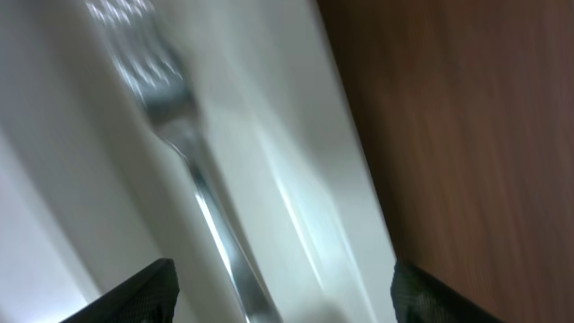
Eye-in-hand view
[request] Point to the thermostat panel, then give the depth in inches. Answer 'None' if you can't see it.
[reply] None
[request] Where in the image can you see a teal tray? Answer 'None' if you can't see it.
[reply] None
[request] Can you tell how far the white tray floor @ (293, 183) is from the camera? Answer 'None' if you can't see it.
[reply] Approximately 6.5 inches.
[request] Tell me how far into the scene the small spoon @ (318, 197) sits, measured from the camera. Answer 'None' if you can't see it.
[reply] None
